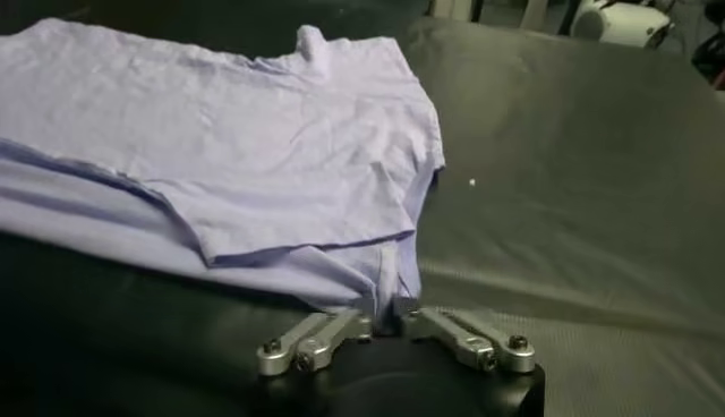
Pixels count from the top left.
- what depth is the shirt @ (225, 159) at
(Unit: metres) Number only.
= 0.317
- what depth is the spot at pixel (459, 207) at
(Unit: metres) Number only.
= 0.313
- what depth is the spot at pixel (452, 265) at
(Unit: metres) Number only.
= 0.271
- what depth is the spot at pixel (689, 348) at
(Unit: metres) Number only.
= 0.235
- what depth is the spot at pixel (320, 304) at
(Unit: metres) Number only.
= 0.257
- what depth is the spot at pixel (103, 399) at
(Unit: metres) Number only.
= 0.201
